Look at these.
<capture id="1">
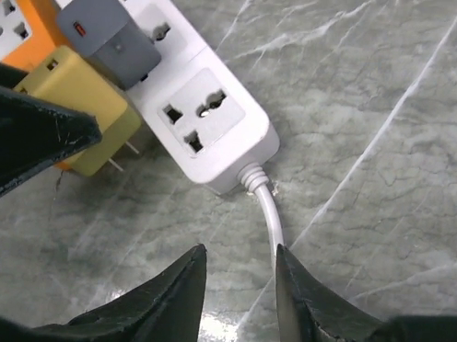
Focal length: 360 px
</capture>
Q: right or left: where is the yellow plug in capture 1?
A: left
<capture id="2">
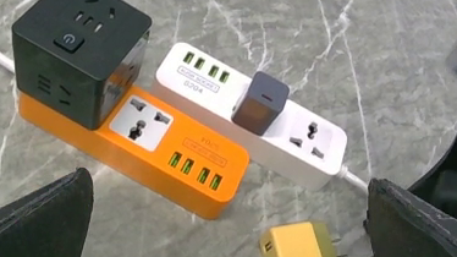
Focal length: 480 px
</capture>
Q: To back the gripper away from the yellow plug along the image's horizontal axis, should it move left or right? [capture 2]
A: left
